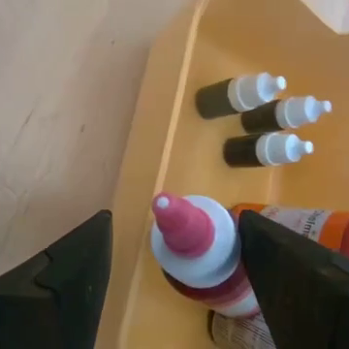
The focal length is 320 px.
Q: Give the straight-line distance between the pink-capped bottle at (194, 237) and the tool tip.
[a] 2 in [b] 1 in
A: [b] 1 in
